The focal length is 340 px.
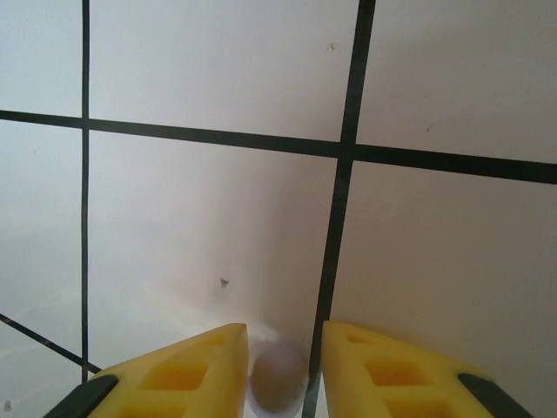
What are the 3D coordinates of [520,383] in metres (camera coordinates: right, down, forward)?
(0.053, 0.037, 0.074)

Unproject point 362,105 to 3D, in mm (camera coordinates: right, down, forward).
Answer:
(20, -25, 82)

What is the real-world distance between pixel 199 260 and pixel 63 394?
11.1cm

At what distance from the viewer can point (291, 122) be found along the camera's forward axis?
0.297 feet

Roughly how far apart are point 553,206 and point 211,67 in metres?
0.09

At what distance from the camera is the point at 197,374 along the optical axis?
0.233 feet

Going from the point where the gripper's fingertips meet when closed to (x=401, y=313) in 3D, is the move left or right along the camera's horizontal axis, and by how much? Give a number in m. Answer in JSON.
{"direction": "right", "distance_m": 0.028}

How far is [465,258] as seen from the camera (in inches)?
2.99

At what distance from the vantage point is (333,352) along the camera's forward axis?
76 millimetres

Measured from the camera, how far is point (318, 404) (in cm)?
9.7

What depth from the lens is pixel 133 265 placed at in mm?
124

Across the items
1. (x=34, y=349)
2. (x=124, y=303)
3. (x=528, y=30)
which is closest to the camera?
(x=528, y=30)

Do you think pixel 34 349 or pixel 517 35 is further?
pixel 34 349

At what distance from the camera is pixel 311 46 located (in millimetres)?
86

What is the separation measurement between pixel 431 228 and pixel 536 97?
1.29 inches

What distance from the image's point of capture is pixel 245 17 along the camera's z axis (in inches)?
3.65

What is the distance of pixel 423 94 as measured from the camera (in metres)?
0.08

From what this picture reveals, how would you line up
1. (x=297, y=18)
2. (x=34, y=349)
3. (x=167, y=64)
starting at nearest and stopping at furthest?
(x=297, y=18)
(x=167, y=64)
(x=34, y=349)

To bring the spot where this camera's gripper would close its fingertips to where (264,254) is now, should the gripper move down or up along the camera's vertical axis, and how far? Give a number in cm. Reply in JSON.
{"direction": "up", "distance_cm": 2.2}

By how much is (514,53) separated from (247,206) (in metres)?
0.07

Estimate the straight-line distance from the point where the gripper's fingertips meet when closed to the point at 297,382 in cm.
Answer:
1.5

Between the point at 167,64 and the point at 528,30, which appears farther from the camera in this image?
the point at 167,64

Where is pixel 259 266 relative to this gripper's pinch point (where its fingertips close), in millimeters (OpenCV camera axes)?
(-7, -19, 7)

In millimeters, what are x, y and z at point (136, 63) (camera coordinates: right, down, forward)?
(-47, -49, 112)

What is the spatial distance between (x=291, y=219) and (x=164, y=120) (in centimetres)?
5.3
